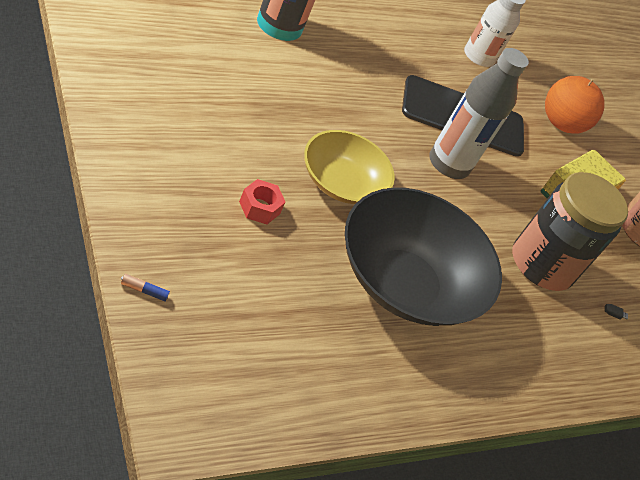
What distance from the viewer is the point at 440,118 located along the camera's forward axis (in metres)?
1.165

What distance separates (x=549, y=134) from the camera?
4.041 ft

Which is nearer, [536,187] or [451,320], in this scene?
[451,320]

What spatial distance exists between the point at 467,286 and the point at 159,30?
18.17 inches

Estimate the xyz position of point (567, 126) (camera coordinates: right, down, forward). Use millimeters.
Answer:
(313, -144, 1214)

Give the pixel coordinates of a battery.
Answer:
(145, 287)

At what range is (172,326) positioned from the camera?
0.863 metres

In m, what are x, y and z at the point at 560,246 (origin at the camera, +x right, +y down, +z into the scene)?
(0.250, 0.007, 0.998)

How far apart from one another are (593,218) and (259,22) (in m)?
0.474

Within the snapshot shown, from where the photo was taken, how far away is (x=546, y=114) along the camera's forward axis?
125.7cm

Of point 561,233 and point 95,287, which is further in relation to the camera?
point 561,233

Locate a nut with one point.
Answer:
[266,195]

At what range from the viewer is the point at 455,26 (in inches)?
51.82

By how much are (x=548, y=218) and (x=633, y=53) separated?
0.548 meters

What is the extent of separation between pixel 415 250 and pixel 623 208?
21.9cm

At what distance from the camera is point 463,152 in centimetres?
108.4

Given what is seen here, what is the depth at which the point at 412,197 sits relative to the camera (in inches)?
39.79

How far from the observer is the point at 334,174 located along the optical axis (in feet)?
3.443
